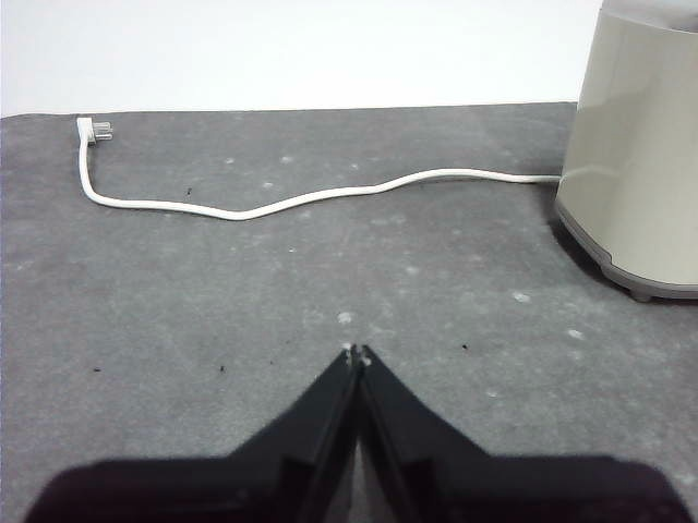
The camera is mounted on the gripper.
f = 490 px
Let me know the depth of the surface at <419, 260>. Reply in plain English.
It's 0.385 meters away.
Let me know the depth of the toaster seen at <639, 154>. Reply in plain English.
It's 0.304 meters away.
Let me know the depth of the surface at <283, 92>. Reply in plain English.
It's 0.721 meters away.
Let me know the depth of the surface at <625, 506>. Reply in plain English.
It's 0.053 meters away.
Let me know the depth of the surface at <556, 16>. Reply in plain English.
It's 0.707 meters away.
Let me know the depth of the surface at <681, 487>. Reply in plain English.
It's 0.227 meters away.
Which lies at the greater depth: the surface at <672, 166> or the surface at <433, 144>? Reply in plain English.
The surface at <433, 144>, by depth.
